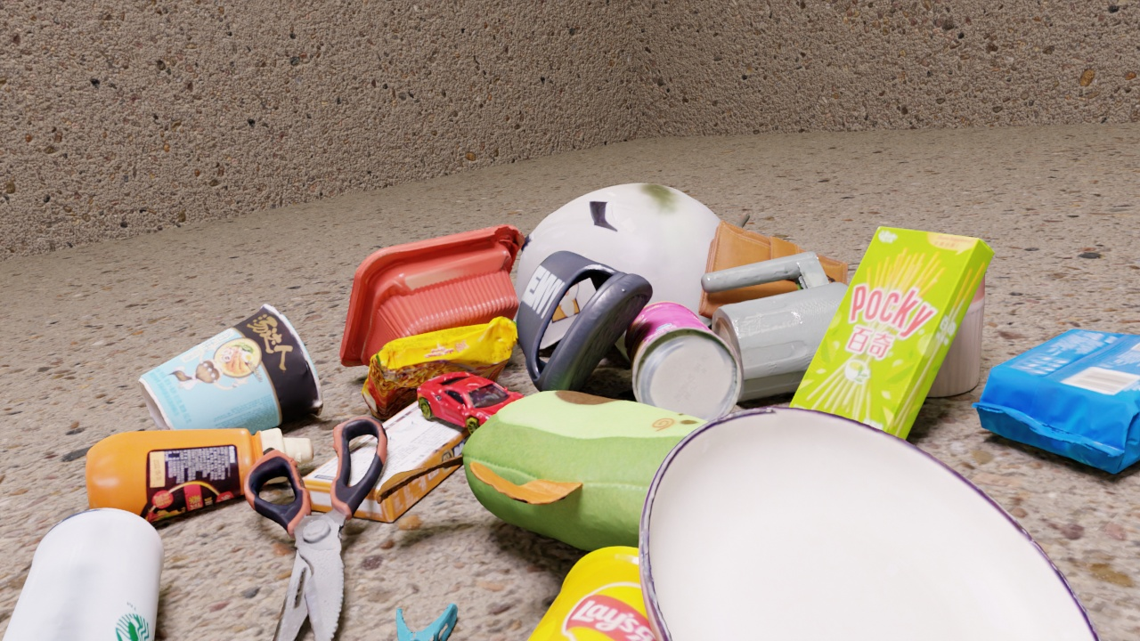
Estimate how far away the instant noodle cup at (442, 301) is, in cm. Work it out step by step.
Edge pixels: (342, 363), (523, 236)
Actual span across the line of sight ≈ 20.9 cm
Span in pixels = √((523 - 342)² + (363 - 236)²) = 221 px
Focal length ≈ 820 px
Depth = focal length · actual span / span in pixels = 820 · 20.9 / 221 = 77.5 cm
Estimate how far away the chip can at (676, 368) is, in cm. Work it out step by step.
Edge pixels: (683, 305), (683, 414)
Actual span across the line of sight ≈ 8.2 cm
Span in pixels = 414 - 305 = 109 px
Depth = focal length · actual span / span in pixels = 820 · 8.2 / 109 = 61.7 cm
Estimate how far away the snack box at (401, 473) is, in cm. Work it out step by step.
Edge pixels: (314, 511), (438, 420)
Actual span across the line of sight ≈ 11.5 cm
Span in pixels = √((438 - 314)² + (511 - 420)²) = 154 px
Depth = focal length · actual span / span in pixels = 820 · 11.5 / 154 = 61.2 cm
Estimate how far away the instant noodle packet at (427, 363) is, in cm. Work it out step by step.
Edge pixels: (362, 389), (517, 332)
Actual span across the line of sight ≈ 14.4 cm
Span in pixels = √((517 - 362)² + (389 - 332)²) = 165 px
Depth = focal length · actual span / span in pixels = 820 · 14.4 / 165 = 71.6 cm
